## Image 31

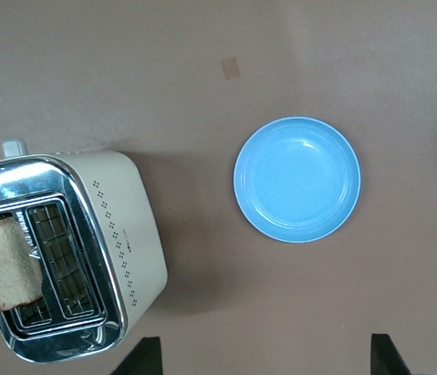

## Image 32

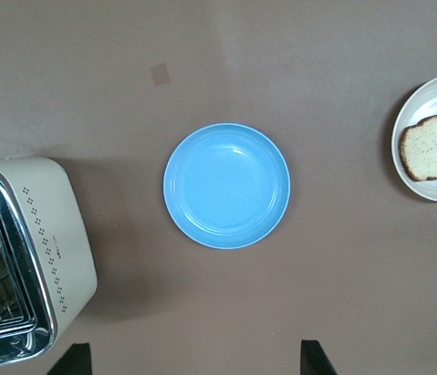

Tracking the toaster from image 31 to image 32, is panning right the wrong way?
Yes.
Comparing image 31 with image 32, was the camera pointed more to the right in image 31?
No.
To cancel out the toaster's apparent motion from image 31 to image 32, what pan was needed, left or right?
Left.
